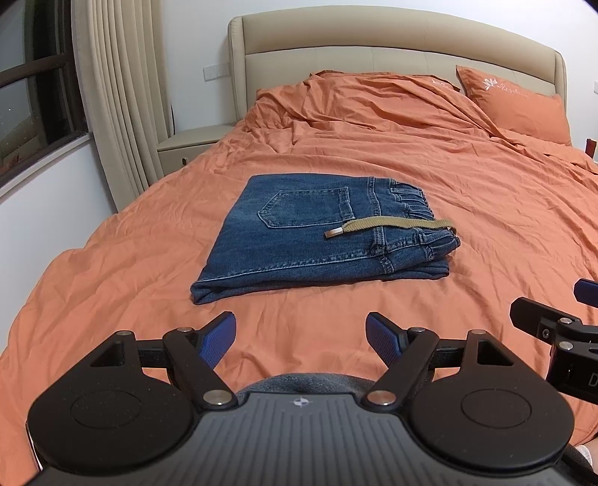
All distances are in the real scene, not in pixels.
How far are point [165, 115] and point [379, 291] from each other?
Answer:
My estimate is 159.9 cm.
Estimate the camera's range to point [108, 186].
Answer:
Its depth is about 109.8 cm.
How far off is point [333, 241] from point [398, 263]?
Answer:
approx 8.4 cm
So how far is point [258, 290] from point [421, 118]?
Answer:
Roughly 89.1 cm in a straight line.
